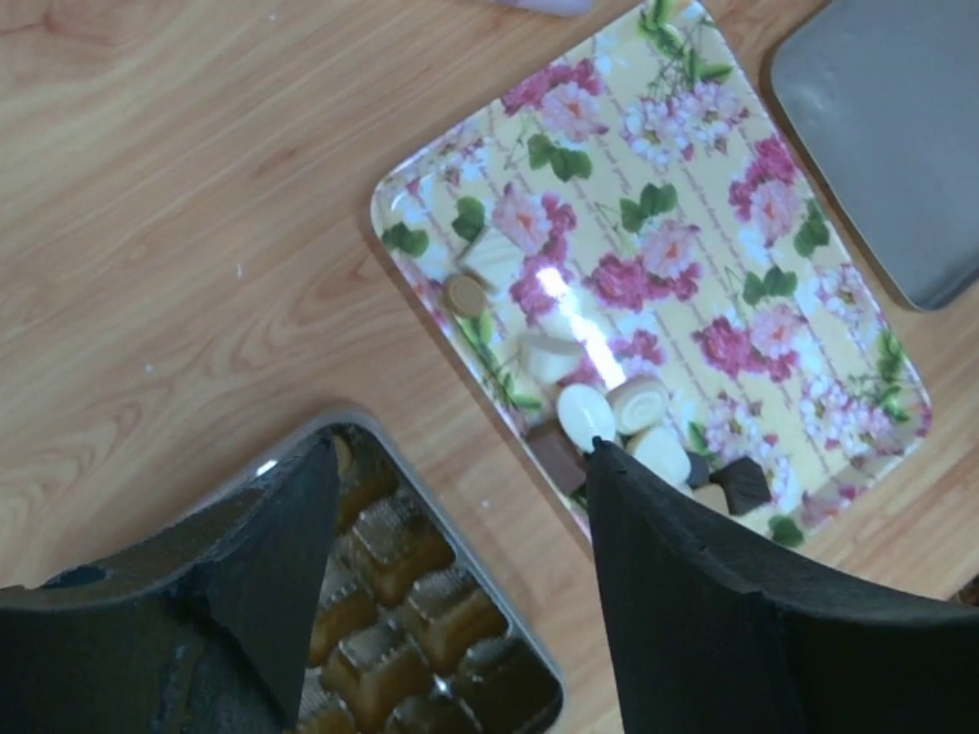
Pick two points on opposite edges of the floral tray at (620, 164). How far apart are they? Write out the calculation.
Real span ≈ 29.5 cm
Edge pixels: (517, 86), (809, 533)
Span in the image = √((809 - 517)² + (533 - 86)²) = 534 px
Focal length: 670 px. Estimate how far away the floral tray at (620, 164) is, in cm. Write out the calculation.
Distance = focal length × real span / span in the image = 670 × 29.5 / 534 = 37.0 cm
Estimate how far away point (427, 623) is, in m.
0.326
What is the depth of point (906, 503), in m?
0.406
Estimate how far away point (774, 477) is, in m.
0.384
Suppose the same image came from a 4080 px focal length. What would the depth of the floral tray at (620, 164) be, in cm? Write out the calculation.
Distance = focal length × real span / span in the image = 4080 × 29.5 / 534 = 225.4 cm
